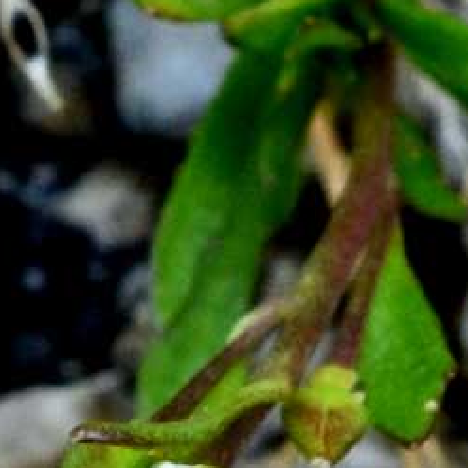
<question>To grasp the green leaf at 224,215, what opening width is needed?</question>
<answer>4 mm</answer>
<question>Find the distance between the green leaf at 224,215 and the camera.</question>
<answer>110 mm</answer>
